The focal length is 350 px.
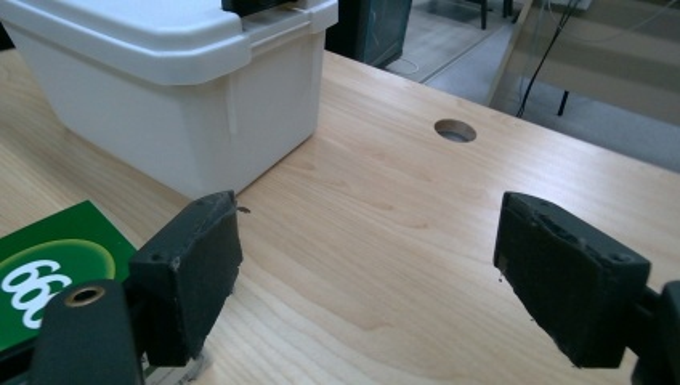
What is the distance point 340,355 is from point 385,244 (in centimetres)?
9.4

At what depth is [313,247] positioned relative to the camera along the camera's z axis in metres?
0.27

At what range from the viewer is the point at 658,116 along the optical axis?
1.16m

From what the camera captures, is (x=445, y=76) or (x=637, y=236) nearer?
(x=637, y=236)

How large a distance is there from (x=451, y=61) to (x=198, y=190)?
2.22 meters

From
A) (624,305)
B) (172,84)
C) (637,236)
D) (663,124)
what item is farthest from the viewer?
(663,124)

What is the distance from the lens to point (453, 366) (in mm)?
209

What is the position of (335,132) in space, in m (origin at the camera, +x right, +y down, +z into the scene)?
(-0.004, -0.066, 0.383)

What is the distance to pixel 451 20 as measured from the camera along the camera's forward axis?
2.80 m

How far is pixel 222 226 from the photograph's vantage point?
8.4 cm

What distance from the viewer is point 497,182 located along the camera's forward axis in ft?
1.13

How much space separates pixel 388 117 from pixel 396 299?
0.787ft

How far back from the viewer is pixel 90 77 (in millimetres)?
247

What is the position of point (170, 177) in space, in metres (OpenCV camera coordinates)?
(-0.134, -0.012, 0.276)

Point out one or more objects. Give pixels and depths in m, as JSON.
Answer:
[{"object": "box", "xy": [50, 267], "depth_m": 0.152}]

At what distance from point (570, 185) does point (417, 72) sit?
1.79m

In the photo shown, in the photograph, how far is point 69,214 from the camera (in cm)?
17.5
